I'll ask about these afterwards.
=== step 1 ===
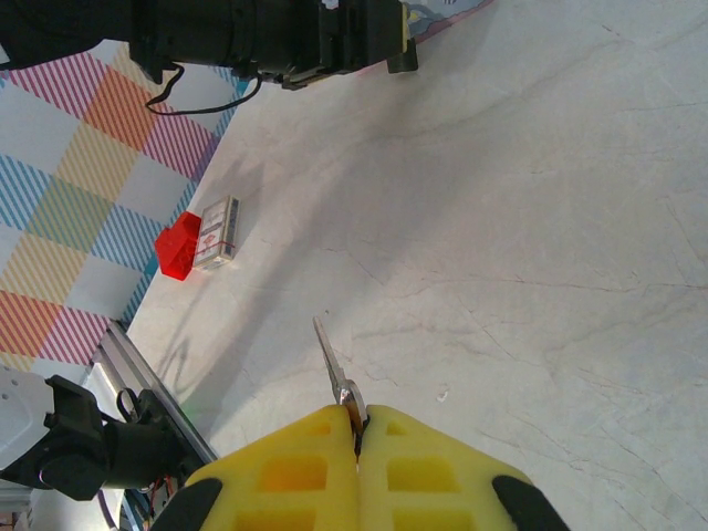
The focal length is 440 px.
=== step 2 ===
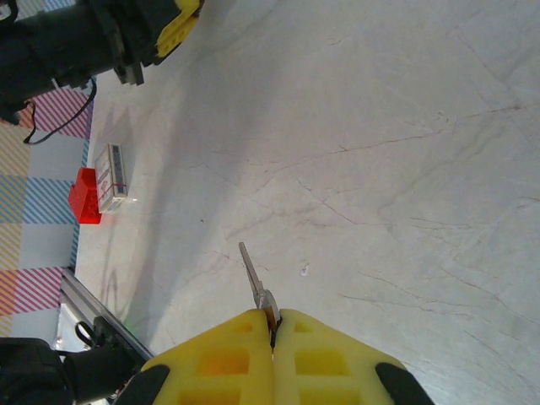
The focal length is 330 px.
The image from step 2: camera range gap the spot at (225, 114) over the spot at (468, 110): 14.6 centimeters
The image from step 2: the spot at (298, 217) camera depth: 25.4 centimeters
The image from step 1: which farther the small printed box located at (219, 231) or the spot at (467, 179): The small printed box located at (219, 231)
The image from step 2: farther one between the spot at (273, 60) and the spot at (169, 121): The spot at (169, 121)
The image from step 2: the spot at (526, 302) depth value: 15.5 centimeters
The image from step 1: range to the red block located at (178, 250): 56.0 centimeters
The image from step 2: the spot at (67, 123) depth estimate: 62.0 centimeters
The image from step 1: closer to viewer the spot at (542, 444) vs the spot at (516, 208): The spot at (542, 444)
